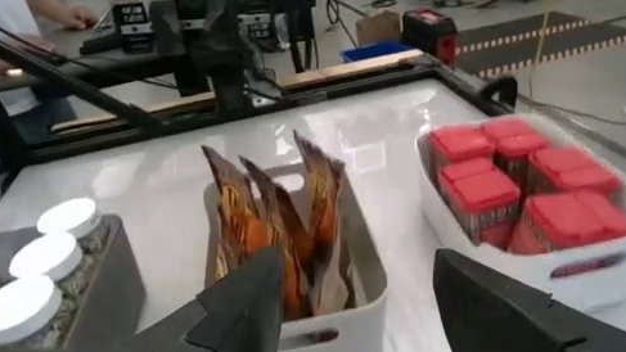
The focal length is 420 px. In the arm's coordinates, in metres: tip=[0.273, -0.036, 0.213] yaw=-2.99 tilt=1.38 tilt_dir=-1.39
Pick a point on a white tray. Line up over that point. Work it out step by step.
White tray: pixel (625, 267)
Going straight down, the gripper lands: below the image
Offset right in the image ≈ 0.197 m
Offset up in the image ≈ 0.150 m
Image right, in the arm's axes = (cos(yaw), sin(yaw)) = (cos(-2.99), sin(-2.99)) = (-0.989, -0.151)
Image up, in the arm's axes = (-sin(yaw), cos(yaw)) = (0.151, -0.989)
Move = offset right * image right + offset up * image up = 0.197 * (-0.989, -0.151) + 0.150 * (0.151, -0.989) = (-0.172, -0.178) m
New position = tip + move = (0.273, -0.036) + (-0.172, -0.178) = (0.101, -0.214) m
Distance to move = sqrt((-0.172)^2 + (-0.178)^2) = 0.248 m
Lined up to begin with (within 0.02 m)? 0.248 >= 0.02, so no
